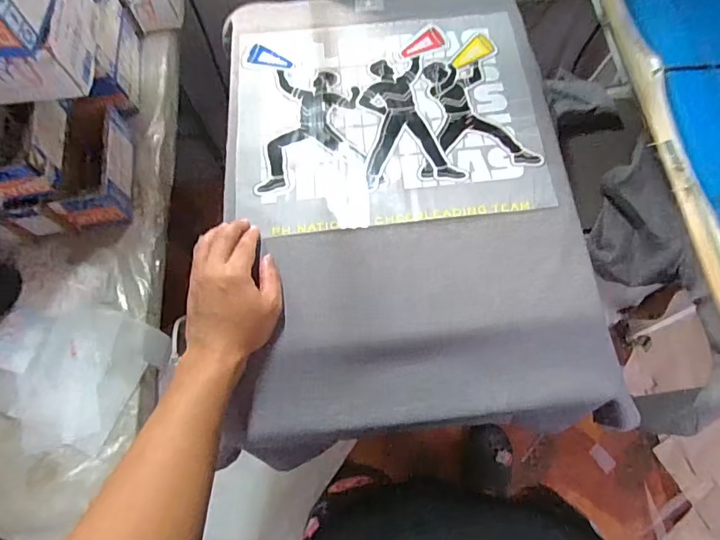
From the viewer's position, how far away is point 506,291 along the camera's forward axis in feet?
1.671

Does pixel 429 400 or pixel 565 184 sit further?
pixel 565 184

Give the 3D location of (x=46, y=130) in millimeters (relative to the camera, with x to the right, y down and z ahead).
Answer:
(-404, -183, 648)

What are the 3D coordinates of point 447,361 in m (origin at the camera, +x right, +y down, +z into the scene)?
(0.093, 0.096, 0.501)

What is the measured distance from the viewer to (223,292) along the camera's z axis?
1.561 feet

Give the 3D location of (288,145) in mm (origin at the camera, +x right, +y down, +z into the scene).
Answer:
(-89, -158, 601)

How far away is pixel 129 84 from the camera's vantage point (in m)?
0.802

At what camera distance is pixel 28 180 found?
0.636m

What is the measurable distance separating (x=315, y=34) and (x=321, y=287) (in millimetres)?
387

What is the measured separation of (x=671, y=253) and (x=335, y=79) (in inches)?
19.51

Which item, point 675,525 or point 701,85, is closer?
point 701,85

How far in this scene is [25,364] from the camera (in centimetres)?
68.4

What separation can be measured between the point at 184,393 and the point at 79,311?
364 millimetres

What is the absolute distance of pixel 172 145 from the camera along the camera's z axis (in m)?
0.830

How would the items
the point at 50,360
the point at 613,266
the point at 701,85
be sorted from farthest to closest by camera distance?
the point at 50,360 > the point at 613,266 > the point at 701,85

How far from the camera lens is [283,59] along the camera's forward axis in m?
0.656

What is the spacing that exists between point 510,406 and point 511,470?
90.0 centimetres

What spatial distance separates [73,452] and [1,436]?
0.097 m

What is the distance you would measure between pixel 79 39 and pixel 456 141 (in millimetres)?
492

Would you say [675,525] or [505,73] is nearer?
[505,73]

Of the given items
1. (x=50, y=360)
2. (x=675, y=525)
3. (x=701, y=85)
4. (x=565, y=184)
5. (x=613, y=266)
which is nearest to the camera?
(x=701, y=85)

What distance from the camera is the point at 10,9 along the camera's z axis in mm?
500

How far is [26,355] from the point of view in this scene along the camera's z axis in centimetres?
68.8
